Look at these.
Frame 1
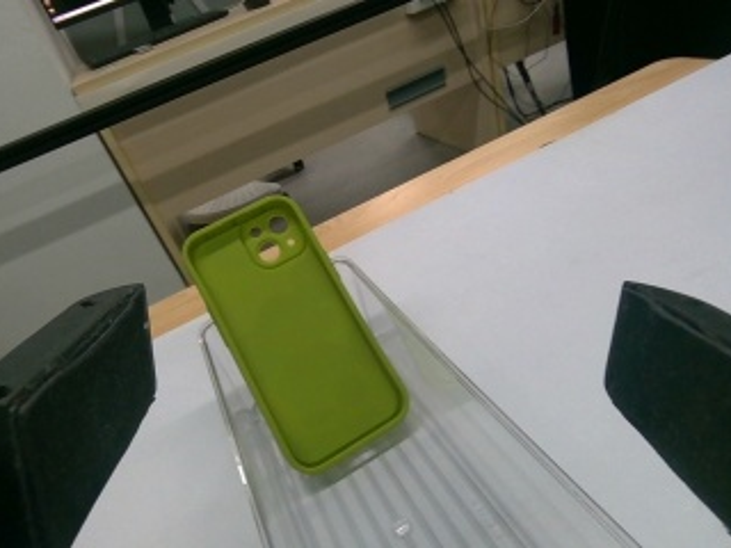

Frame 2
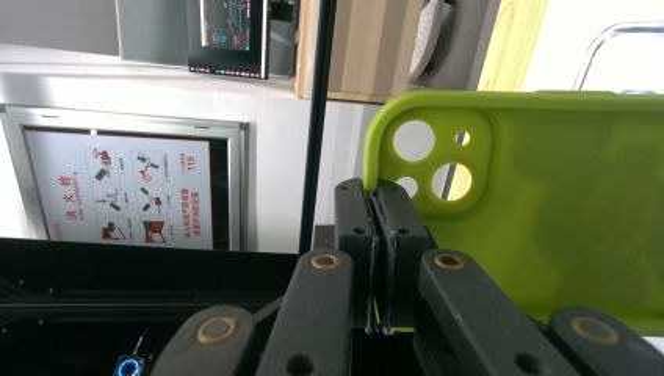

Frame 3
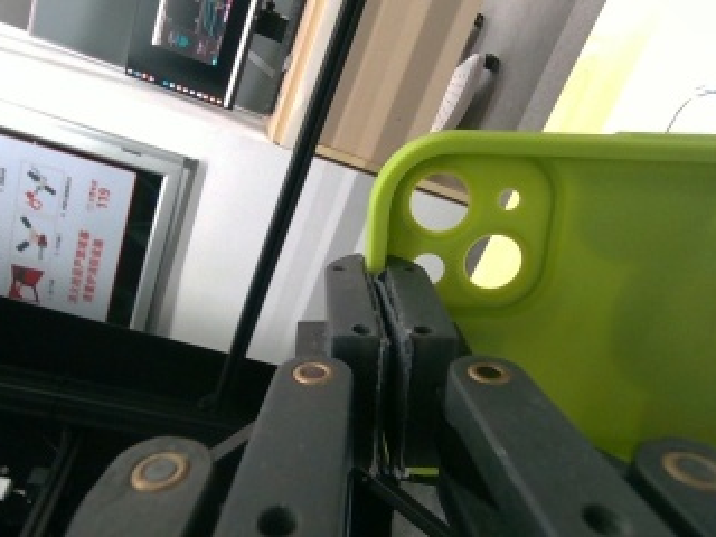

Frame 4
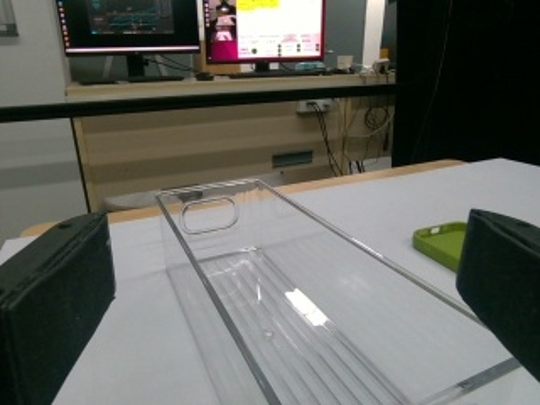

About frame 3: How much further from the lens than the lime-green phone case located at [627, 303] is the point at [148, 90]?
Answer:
Roughly 1.252 meters farther from the camera.
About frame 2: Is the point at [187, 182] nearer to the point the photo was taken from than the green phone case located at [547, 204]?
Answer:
No.
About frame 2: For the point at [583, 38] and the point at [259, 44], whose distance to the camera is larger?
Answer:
Probably the point at [259, 44].
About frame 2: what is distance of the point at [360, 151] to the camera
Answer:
Somewhere near 1.347 meters.
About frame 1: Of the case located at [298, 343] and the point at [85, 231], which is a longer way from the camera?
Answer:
The point at [85, 231] lies farther out.
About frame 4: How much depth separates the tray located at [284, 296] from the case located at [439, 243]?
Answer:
Something like 0.086 meters.
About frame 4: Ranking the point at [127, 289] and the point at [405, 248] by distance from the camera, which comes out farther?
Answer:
The point at [405, 248] is the more distant one.
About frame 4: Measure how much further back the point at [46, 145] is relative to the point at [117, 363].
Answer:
0.998 meters farther.
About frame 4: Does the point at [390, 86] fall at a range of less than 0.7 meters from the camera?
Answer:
No.
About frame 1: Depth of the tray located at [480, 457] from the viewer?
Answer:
The camera is 0.258 meters from the tray located at [480, 457].
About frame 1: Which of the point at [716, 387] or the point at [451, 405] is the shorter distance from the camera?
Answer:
The point at [716, 387] is in front.
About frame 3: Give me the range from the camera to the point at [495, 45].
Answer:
The camera is 1.808 meters from the point at [495, 45].
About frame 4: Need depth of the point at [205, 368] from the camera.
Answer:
Roughly 0.230 meters.
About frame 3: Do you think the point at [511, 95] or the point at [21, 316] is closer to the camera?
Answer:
The point at [21, 316] is the nearer one.
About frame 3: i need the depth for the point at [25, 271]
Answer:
It's 1.235 meters away.
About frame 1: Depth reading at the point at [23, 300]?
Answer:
I'd say 1.278 meters.
